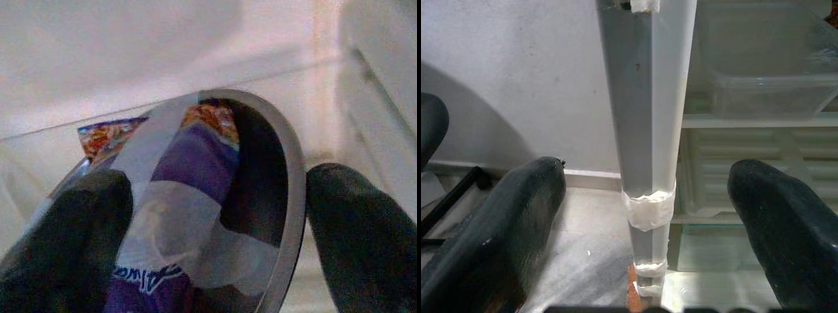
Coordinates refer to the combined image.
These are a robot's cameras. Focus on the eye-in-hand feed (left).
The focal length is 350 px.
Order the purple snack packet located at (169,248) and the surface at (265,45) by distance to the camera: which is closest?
the purple snack packet located at (169,248)
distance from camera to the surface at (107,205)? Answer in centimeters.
around 8.2 cm
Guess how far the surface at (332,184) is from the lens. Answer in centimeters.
around 8.7 cm
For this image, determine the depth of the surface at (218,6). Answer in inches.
around 10.5 in
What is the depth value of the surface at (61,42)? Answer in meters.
around 0.293 m
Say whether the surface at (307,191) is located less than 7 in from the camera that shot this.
yes
